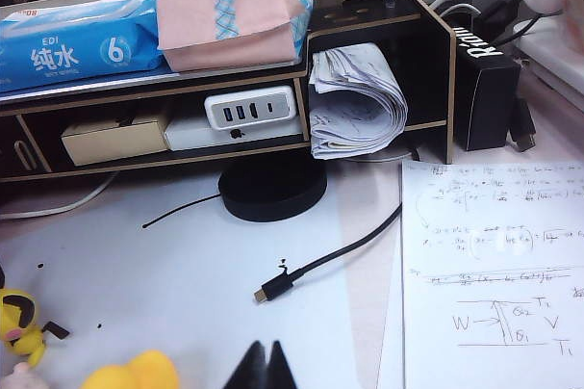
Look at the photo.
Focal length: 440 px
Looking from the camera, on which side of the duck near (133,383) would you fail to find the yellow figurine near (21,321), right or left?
right

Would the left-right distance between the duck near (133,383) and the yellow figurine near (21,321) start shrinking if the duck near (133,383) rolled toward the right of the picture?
no

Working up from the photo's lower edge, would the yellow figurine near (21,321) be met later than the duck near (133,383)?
yes

